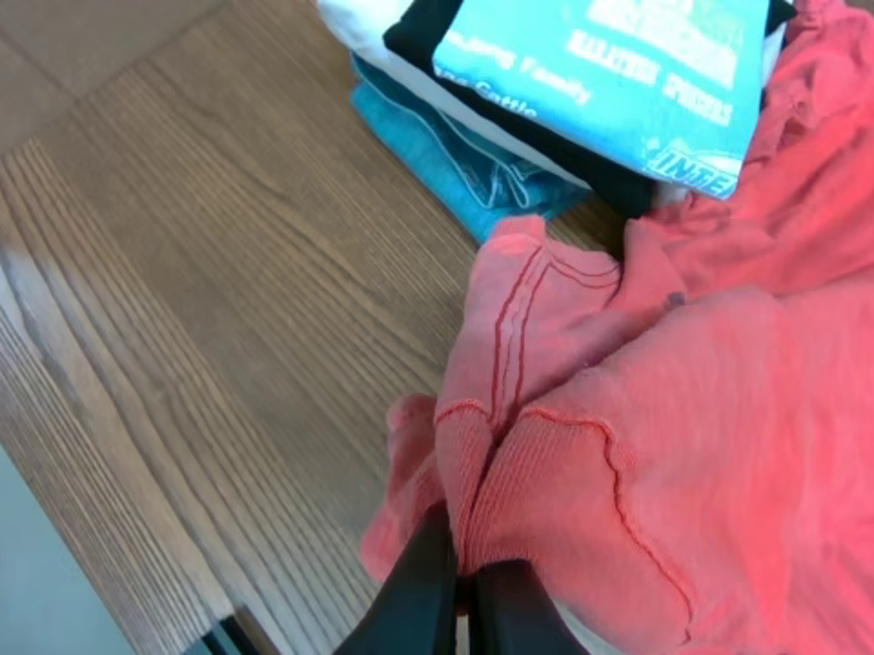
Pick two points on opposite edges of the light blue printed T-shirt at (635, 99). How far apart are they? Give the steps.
Real span ≈ 15.1 cm
Opposite edges: (488, 99), (760, 99)
Apparent span = 760 - 488 = 272 px
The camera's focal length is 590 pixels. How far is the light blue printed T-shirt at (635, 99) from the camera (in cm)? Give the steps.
Distance from the camera = focal length * real span / apparent span = 590 * 15.1 / 272 = 32.8 cm
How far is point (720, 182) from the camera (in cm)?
32.5
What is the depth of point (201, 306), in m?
0.427
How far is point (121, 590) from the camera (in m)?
0.375
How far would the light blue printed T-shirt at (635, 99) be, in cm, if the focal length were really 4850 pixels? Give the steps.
Distance from the camera = focal length * real span / apparent span = 4850 * 15.1 / 272 = 269.2 cm
